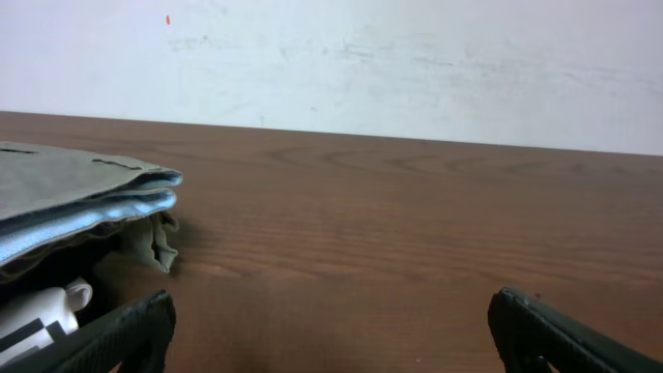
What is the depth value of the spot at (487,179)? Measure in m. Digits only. 0.52
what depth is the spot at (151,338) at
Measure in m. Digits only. 0.09
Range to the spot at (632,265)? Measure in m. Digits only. 0.38
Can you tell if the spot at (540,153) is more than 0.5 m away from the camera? Yep.
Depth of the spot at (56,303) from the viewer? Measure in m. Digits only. 0.19
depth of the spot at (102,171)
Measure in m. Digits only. 0.20
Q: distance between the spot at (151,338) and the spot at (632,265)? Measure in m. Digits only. 0.49
